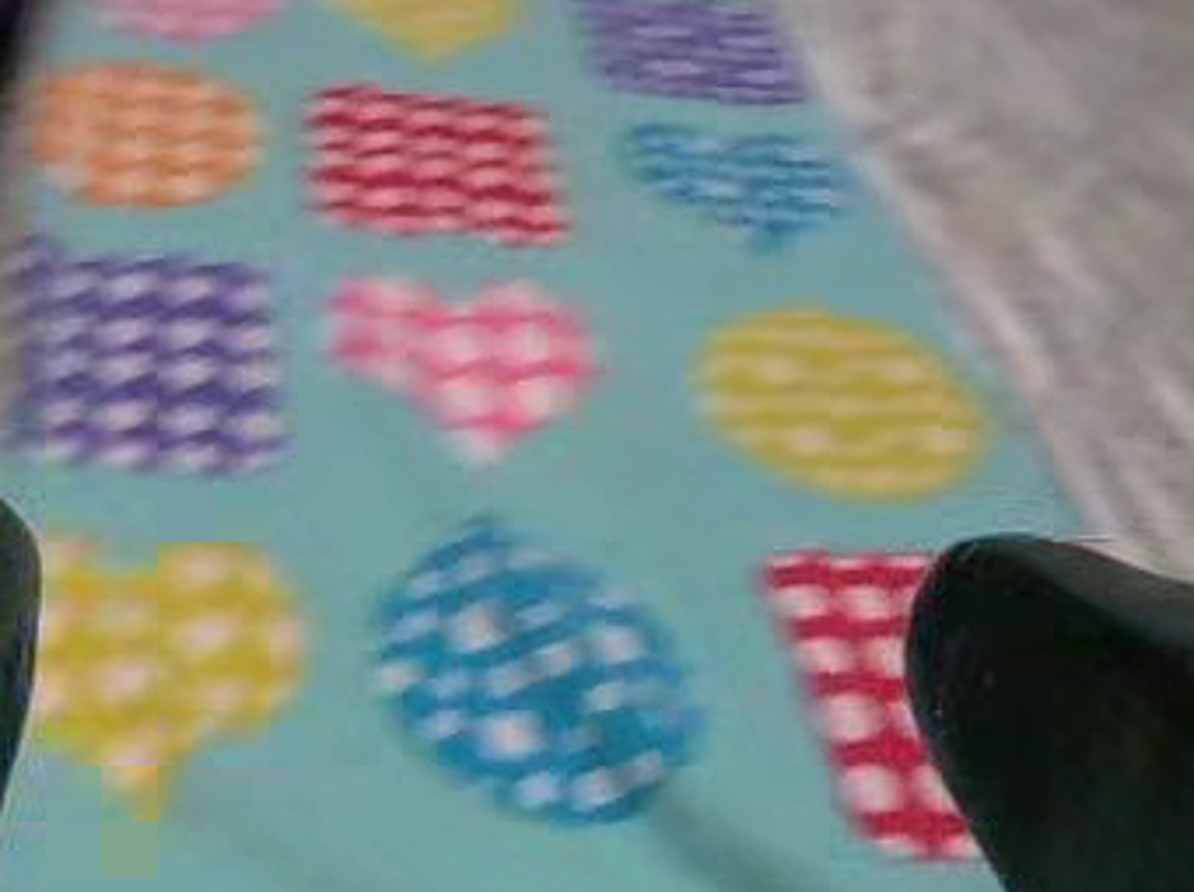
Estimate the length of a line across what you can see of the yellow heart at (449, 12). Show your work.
Actual size ~ 11.9 cm
Edge pixels: (332, 2), (517, 18)
Size in pixels = sqrt((517 - 332)**2 + (18 - 2)**2) = 186 px
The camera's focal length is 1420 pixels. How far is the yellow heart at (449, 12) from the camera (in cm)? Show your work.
Depth = focal length * actual size / size in pixels = 1420 * 11.9 / 186 = 90.8 cm
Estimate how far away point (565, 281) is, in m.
0.716
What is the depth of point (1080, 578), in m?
0.087
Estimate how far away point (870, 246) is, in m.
0.778
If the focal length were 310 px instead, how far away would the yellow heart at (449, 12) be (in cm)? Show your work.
Depth = focal length * actual size / size in pixels = 310 * 11.9 / 186 = 19.8 cm
